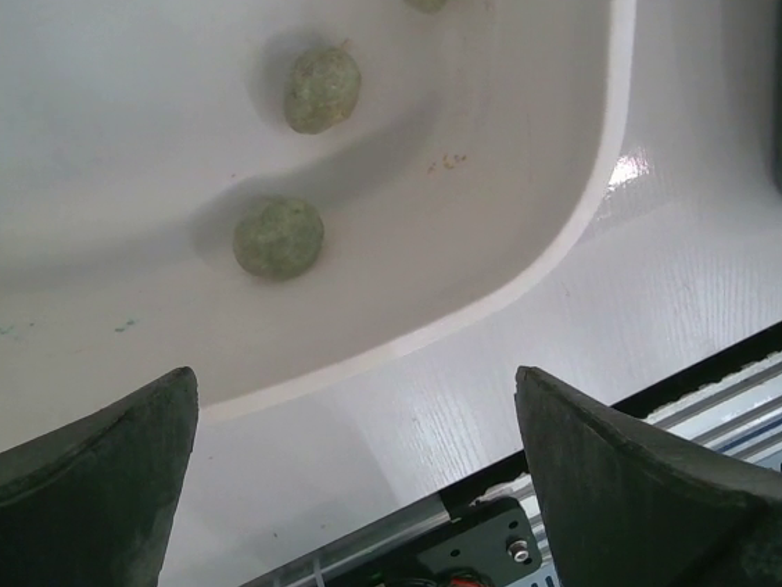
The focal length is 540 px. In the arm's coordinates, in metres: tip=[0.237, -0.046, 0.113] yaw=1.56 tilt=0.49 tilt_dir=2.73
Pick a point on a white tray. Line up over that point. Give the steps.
White tray: at (99, 117)
Going straight down, the gripper lands at: (321, 289)
Error right in the picture ≈ -0.076 m
Error up in the picture ≈ 0.063 m
Picture right, in the arm's axes = (cos(yaw), sin(yaw)) = (cos(1.56), sin(1.56)) = (0.011, 1.000)
Picture up, in the arm's axes = (-sin(yaw), cos(yaw)) = (-1.000, 0.011)
Move = error right × picture right + error up × picture up = -0.076 × (0.011, 1.000) + 0.063 × (-1.000, 0.011) = (-0.064, -0.075) m
Target = tip + move = (0.237, -0.046) + (-0.064, -0.075) = (0.173, -0.121) m
Length of the move = √((-0.064)² + (-0.075)²) = 0.099 m
Lined up already (within 0.02 m)? 0.099 ≥ 0.02, so no
